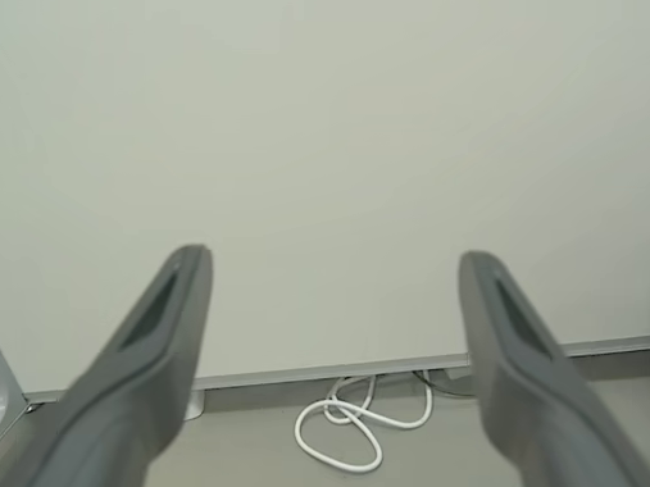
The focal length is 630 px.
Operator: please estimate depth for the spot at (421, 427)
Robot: 832 millimetres
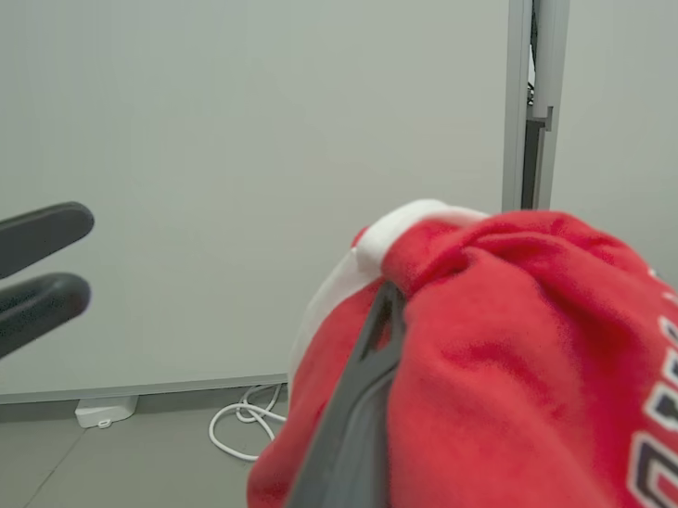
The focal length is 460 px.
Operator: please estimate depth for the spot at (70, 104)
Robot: 660 millimetres
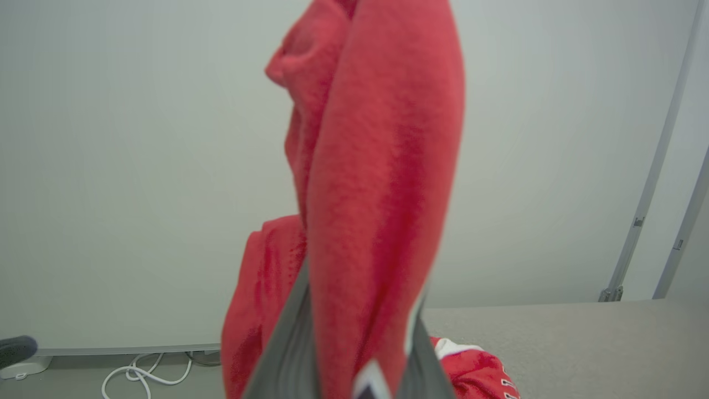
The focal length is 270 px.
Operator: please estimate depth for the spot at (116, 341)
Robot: 636 millimetres
